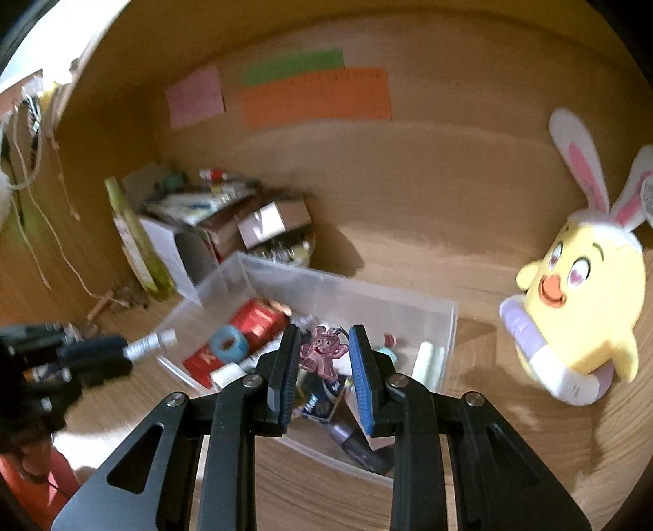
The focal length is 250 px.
Which is at less depth: the surface at (529,302) or the surface at (491,192)?
Answer:
The surface at (529,302).
How far away does the surface at (317,186) sit from the point where this was shot? No need to be exact.
Answer:
Approximately 32 cm.
Not the pixel distance, the real one: how far is the surface at (208,375) from the surface at (355,312)? No need to be exact.
Answer:
Approximately 17 cm.
distance camera the surface at (208,375)
No need to be exact.
Answer:
Approximately 23 cm.
Is the surface at (348,74) nearer the camera than the surface at (324,486) is? Reply YES or NO.
Answer:
NO.
